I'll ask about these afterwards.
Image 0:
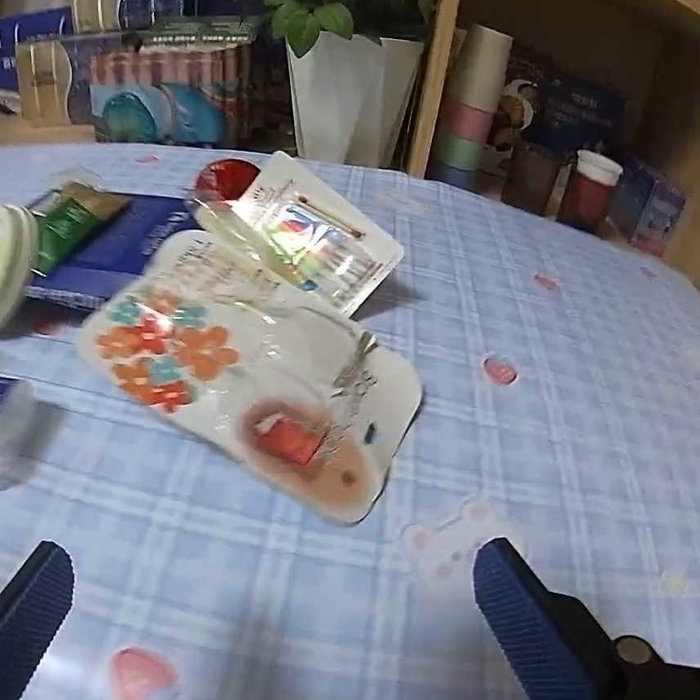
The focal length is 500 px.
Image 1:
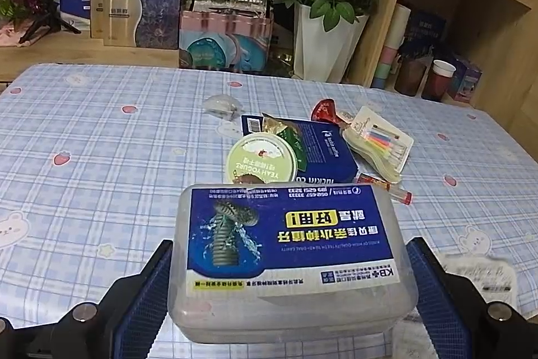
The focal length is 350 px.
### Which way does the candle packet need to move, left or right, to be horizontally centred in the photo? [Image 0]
right

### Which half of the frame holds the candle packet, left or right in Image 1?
right

